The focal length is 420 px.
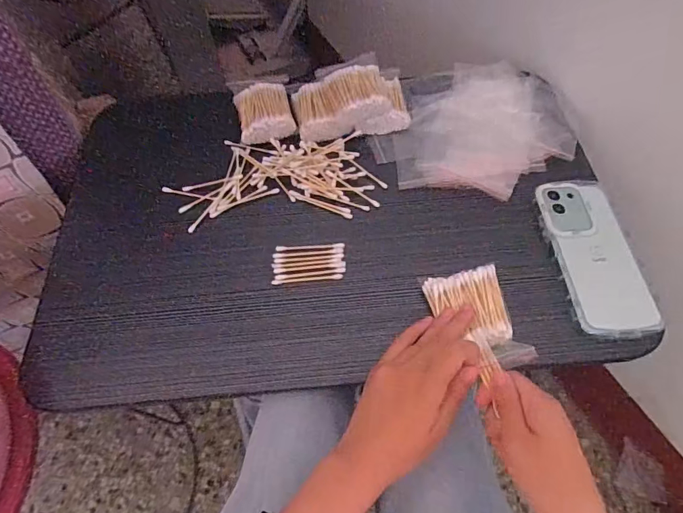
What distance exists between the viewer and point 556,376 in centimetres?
82.4

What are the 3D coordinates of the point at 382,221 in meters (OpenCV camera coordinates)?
(0.043, -0.037, 0.445)

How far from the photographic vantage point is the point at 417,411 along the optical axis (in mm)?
312

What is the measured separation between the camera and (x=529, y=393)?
311mm

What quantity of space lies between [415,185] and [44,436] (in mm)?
841

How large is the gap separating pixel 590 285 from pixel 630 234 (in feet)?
0.63

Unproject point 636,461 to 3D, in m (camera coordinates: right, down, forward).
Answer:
(0.507, 0.352, 0.723)

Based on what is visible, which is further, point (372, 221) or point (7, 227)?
point (7, 227)

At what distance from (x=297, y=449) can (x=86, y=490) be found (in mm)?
643

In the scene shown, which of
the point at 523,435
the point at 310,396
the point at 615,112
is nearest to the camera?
the point at 523,435

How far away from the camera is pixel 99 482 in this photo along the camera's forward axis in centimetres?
77.5

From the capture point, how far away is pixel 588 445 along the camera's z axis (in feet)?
2.56

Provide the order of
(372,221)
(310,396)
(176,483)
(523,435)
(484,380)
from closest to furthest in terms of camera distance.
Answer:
(523,435) < (484,380) < (310,396) < (372,221) < (176,483)

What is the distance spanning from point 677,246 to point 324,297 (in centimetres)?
41.8

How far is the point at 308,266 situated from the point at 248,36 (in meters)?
1.15

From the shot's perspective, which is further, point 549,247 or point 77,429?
point 77,429

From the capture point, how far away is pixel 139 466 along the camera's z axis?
2.530 feet

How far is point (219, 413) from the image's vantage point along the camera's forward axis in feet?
2.72

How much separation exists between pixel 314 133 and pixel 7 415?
1.362ft

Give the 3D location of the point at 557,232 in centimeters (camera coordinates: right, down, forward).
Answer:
(21.7, -2.4, 42.1)

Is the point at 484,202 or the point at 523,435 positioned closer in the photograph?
the point at 523,435

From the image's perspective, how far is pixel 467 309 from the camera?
0.38 m

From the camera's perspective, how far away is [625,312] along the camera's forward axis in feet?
1.24
